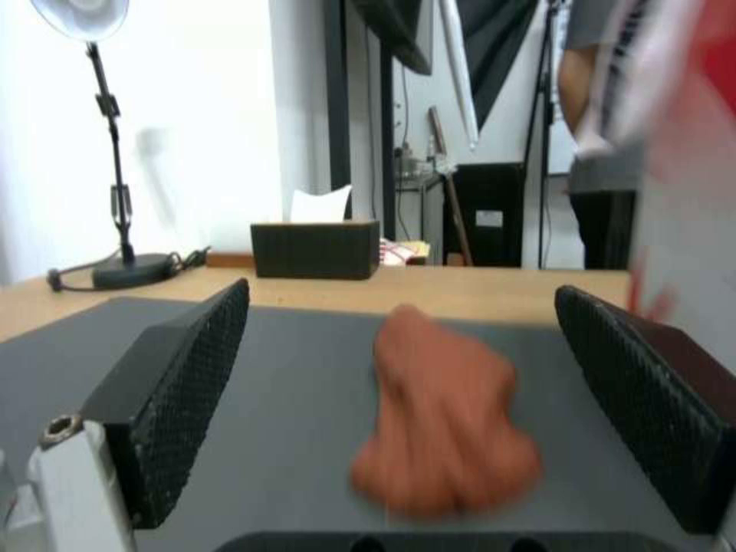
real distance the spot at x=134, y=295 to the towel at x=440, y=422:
646 millimetres
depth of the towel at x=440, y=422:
260 millimetres
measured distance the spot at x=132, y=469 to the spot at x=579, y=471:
287 millimetres
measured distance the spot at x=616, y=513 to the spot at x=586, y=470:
32 millimetres
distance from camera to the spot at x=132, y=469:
67 millimetres
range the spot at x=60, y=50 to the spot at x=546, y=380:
1305 millimetres
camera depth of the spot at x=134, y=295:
693 millimetres
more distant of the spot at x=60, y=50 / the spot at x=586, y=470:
the spot at x=60, y=50
